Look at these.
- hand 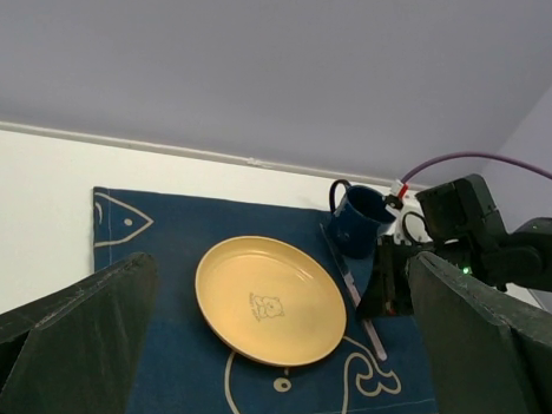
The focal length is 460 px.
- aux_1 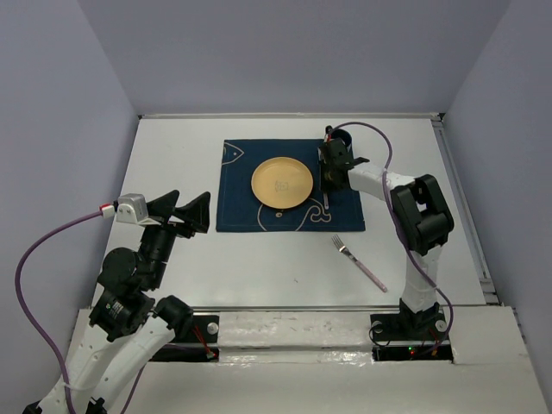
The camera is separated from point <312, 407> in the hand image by 50.2 cm.
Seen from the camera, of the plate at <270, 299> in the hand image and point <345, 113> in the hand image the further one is point <345, 113> in the hand image.
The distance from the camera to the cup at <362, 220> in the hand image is 68.4 cm.
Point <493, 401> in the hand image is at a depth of 8.7 cm.
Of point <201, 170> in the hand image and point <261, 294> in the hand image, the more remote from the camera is point <201, 170> in the hand image.
